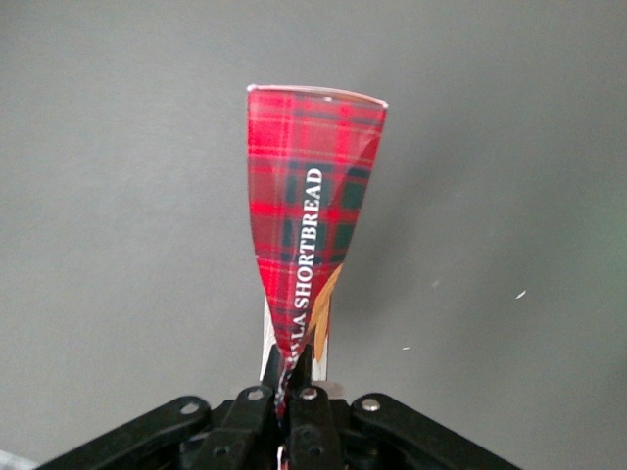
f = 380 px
Of the two, the surface at <354, 66> and the red tartan box @ <309, 216>, which is closest to the camera? Reply in plain English. -> The red tartan box @ <309, 216>, by the look of it.
how far is it the surface at <354, 66> to the red tartan box @ <309, 216>
Answer in centimeters. Reply in plain English. -> 30.3 centimeters
quick check: the surface at <19, 342> or the surface at <406, 416> closer to cam? Reply in plain English. -> That would be the surface at <406, 416>.
Which is farther out, the surface at <157, 198> or the surface at <267, 157>? Reply in plain English. -> The surface at <157, 198>, by depth.
Quick check: how far is the surface at <157, 198> from the surface at <267, 157>? Answer in centimeters. Reply in plain English. -> ~29.2 centimeters
Distance from the surface at <140, 52> to the surface at <379, 16>? Answer in centimeters. Reply in plain English. -> It's about 22.4 centimeters.
Find the distance between the surface at <140, 52> and the camera. Answer in centimeters. Reply in plain English. -> The surface at <140, 52> sits about 33.9 centimeters away.
How far is the surface at <379, 16> from me, looking through this camera? Answer in centimeters. Reply in plain English. -> Maybe 36.0 centimeters.
